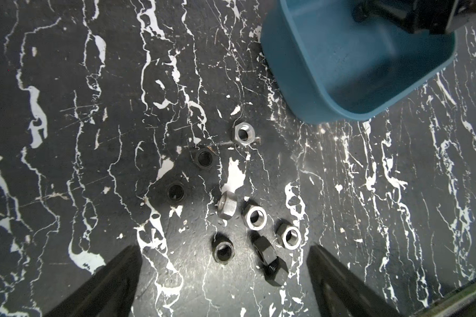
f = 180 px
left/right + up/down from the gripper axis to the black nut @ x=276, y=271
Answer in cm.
Right: 5.0 cm, down: 8.9 cm.
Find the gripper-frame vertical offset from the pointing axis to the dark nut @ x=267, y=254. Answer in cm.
Down: 7.4 cm.
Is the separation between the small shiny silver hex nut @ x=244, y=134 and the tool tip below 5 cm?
No.
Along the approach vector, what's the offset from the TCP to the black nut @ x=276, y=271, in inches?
1.8 in.
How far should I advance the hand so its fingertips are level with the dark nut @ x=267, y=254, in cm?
5.2 cm.
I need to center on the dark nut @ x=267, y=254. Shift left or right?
Right.
